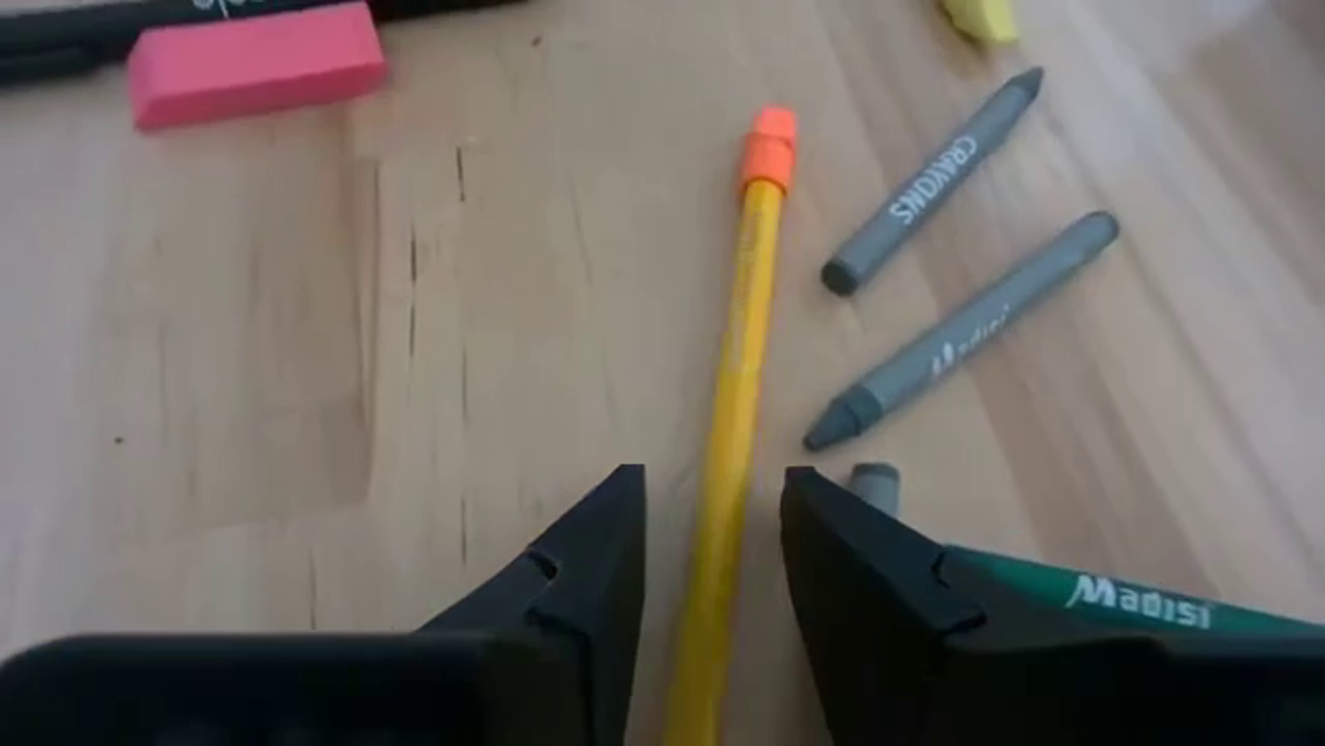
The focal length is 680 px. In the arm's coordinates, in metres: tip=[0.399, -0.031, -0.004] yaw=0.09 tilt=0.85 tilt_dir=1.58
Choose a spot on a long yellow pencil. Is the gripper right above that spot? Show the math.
Long yellow pencil: pixel (727, 394)
Spot straight below the gripper: (723, 493)
Gap right in the picture ≈ 0.002 m
Gap up in the picture ≈ 0.017 m
Picture right, in the arm's axes = (cos(yaw), sin(yaw)) = (cos(0.09), sin(0.09)) = (0.996, 0.090)
Picture up, in the arm's axes = (-sin(yaw), cos(yaw)) = (-0.090, 0.996)
Move = gap right · picture right + gap up · picture up = 0.002 · (0.996, 0.090) + 0.017 · (-0.090, 0.996) = (0.000, 0.017) m
Goal = tip + move = (0.399, -0.031) + (0.000, 0.017) = (0.399, -0.014) m
Length of the move = √(0.000² + 0.017²) = 0.017 m
Lined up (within 0.02 m)? 0.017 < 0.02, so yes
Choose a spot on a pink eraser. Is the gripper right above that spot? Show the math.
Pink eraser: pixel (259, 61)
Spot straight below the gripper: (723, 493)
Gap right in the picture ≈ -0.093 m
Gap up in the picture ≈ 0.085 m
Picture right, in the arm's axes = (cos(yaw), sin(yaw)) = (cos(0.09), sin(0.09)) = (0.996, 0.090)
Picture up, in the arm's axes = (-sin(yaw), cos(yaw)) = (-0.090, 0.996)
Move = gap right · picture right + gap up · picture up = -0.093 · (0.996, 0.090) + 0.085 · (-0.090, 0.996) = (-0.100, 0.076) m
Goal = tip + move = (0.399, -0.031) + (-0.100, 0.076) = (0.299, 0.045) m
Length of the move = √((-0.100)² + 0.076²) = 0.126 m
Lined up (within 0.02 m)? 0.126 ≥ 0.02, so no
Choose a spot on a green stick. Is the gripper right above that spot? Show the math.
Green stick: pixel (1096, 601)
Spot straight below the gripper: (723, 493)
Gap right in the picture ≈ 0.060 m
Gap up in the picture ≈ -0.016 m
Picture right, in the arm's axes = (cos(yaw), sin(yaw)) = (cos(0.09), sin(0.09)) = (0.996, 0.090)
Picture up, in the arm's axes = (-sin(yaw), cos(yaw)) = (-0.090, 0.996)
Move = gap right · picture right + gap up · picture up = 0.060 · (0.996, 0.090) + (-0.016) · (-0.090, 0.996) = (0.061, -0.011) m
Goal = tip + move = (0.399, -0.031) + (0.061, -0.011) = (0.460, -0.042) m
Length of the move = √(0.061² + (-0.011)²) = 0.062 m
Lined up (within 0.02 m)? 0.062 ≥ 0.02, so no
